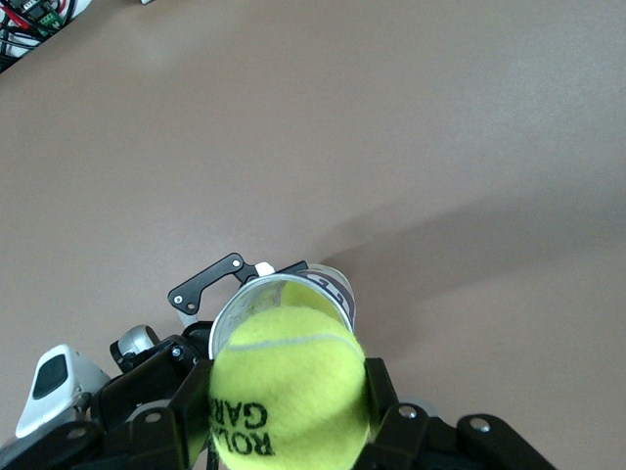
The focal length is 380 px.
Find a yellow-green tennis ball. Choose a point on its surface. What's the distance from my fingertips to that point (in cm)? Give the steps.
Where the fingertips would meet: at (290, 374), depth ≈ 16.4 cm
Yellow-green tennis ball: at (288, 394), depth ≈ 12.3 cm
Ahead = object depth - fingertip depth = 12.3 - 16.4 = -4.1 cm
Right of the fingertips ≈ 0.2 cm
Down from the fingertips ≈ -0.8 cm
Straight-line distance = sqrt(ahead^2 + right^2 + down^2) = sqrt((-4.1)^2 + 0.2^2 + (-0.8)^2) = 4.2 cm
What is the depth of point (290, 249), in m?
0.41
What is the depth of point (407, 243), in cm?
38.5
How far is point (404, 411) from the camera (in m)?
0.11
